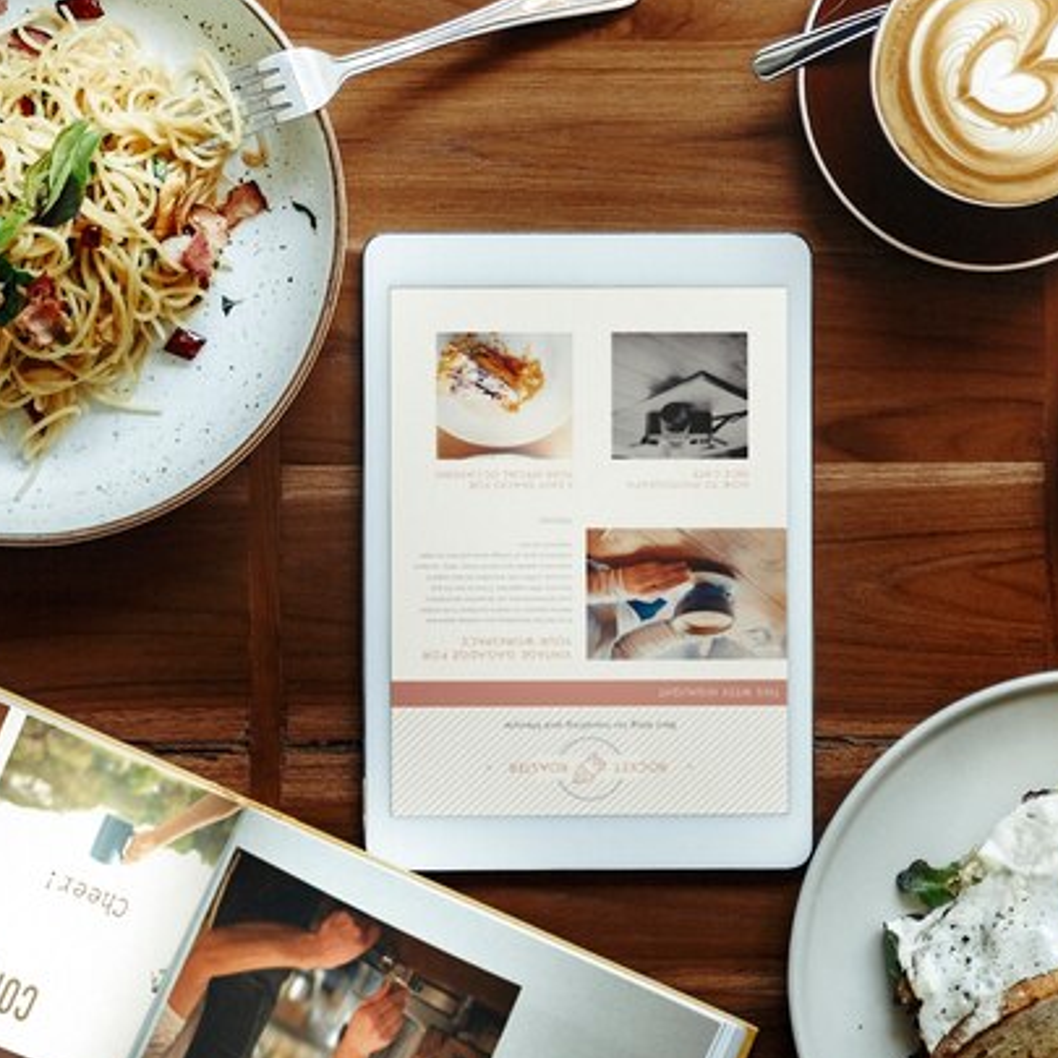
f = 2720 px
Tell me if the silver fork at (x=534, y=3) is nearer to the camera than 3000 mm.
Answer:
yes
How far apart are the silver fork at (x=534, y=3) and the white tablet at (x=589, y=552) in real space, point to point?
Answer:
about 206 mm
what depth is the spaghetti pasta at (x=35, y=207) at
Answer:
about 974 mm
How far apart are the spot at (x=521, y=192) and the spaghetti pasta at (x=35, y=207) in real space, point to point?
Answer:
about 182 mm
